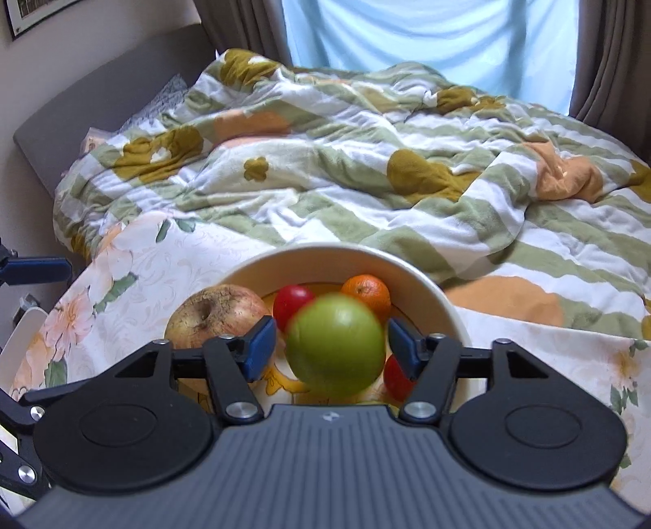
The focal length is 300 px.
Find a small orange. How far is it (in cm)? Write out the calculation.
Pixel: (365, 287)
Edge pixels: (350, 278), (390, 308)
Size in the image = √((390 − 350)² + (308 − 278)²) = 50 px
Real size ≈ 3.2 cm
Depth = focal length × real size / size in the image = 300 × 3.2 / 50 = 19.2 cm
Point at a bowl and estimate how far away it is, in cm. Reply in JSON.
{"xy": [322, 267], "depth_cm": 21.9}
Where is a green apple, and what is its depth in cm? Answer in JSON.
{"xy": [335, 349], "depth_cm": 13.5}
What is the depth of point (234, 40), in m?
1.15
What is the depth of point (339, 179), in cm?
60.2
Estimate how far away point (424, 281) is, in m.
0.18
